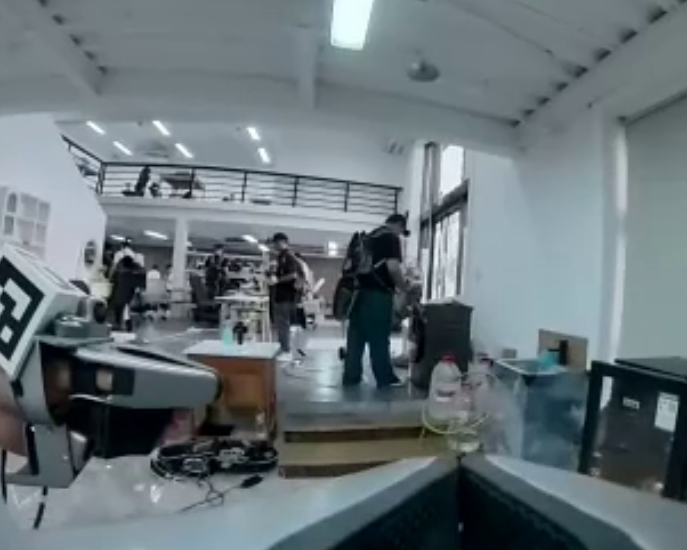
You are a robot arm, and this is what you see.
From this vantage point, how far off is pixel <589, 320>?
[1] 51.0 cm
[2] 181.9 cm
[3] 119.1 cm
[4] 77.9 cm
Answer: 2
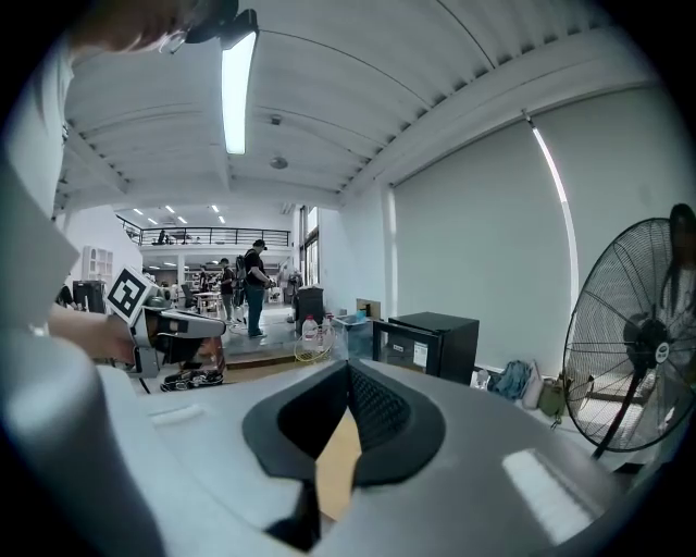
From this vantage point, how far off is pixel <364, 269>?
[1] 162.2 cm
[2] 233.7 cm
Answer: 2
